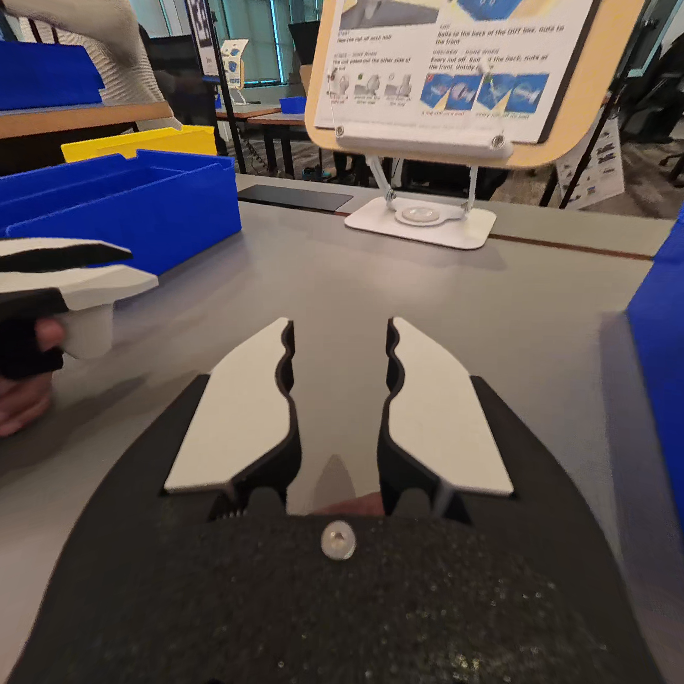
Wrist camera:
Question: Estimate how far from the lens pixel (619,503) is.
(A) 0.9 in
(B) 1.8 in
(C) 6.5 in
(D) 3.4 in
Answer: C

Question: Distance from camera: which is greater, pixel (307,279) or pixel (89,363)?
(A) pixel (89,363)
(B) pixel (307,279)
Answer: B

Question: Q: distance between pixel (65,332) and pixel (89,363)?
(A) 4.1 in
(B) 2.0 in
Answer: A

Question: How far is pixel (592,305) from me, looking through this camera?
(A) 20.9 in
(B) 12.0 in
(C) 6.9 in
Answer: B

